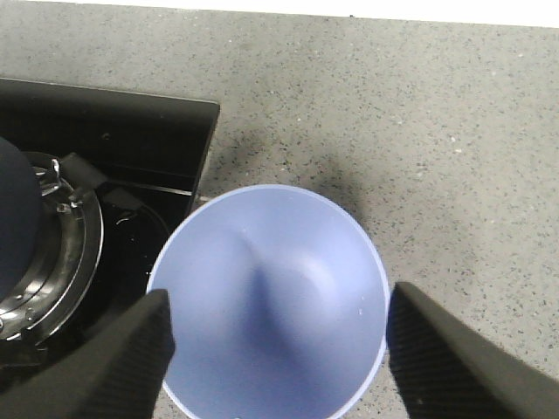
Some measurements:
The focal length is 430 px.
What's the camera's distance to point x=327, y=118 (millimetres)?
374

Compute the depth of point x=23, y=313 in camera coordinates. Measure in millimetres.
334

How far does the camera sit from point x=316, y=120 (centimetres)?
37.5

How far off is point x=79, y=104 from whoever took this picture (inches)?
16.5

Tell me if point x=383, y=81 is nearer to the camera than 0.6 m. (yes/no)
yes

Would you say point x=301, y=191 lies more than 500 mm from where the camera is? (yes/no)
no

